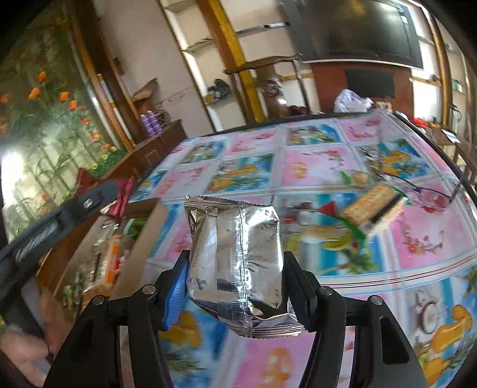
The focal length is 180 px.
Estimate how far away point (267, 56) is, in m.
1.072
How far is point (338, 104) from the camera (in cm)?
104.0
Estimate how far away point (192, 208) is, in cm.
13.0
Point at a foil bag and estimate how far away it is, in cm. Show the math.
Pixel: (235, 263)
Opposite edges: (188, 268), (283, 265)
Size in pixels = √((283 − 188)² + (268 − 265)²) = 95 px
True size ≈ 5.5 cm
Depth = focal length × true size ÷ size in pixels = 180 × 5.5 ÷ 95 = 10.4 cm
